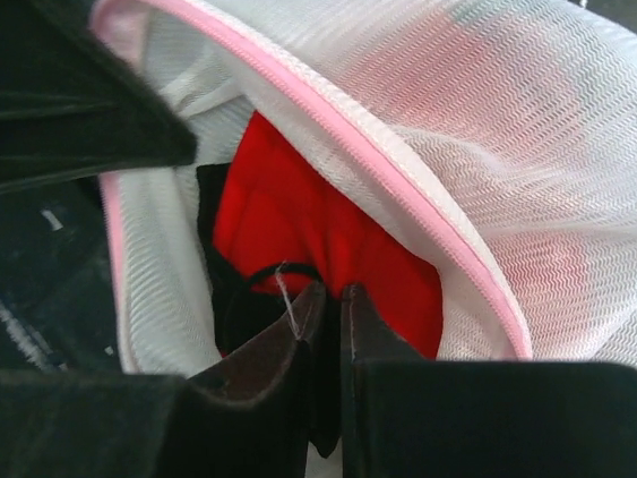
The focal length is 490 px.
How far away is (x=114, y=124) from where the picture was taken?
0.16 meters

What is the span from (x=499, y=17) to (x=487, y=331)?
0.09 metres

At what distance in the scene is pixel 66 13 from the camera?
13.4 cm

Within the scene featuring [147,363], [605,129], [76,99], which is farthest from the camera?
[147,363]

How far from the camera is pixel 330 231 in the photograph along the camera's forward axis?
15.5 cm

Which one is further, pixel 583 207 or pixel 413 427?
pixel 583 207

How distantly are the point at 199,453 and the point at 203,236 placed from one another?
0.14m

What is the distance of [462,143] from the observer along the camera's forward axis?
142 millimetres

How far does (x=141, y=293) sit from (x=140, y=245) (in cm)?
1.7

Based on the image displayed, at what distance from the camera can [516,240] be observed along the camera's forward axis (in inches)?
5.54

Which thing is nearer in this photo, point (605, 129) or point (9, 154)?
point (605, 129)

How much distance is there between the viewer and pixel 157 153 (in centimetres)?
16.3

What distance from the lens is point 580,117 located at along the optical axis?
13.0cm

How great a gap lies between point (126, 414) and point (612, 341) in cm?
14.3

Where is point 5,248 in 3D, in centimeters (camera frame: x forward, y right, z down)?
(23.4, -14.2, 0.4)

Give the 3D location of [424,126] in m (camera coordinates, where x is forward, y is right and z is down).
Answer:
(0.147, 0.032, -0.034)

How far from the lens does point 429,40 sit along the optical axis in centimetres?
13.7

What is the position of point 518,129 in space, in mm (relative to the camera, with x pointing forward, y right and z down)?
(137, 58, -32)

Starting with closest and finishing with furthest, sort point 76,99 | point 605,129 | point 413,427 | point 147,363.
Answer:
point 413,427
point 605,129
point 76,99
point 147,363

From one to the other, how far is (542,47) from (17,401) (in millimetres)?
141

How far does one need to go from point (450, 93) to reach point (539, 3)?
3.3 cm

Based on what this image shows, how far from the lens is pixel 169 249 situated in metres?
0.18

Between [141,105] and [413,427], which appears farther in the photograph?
[141,105]
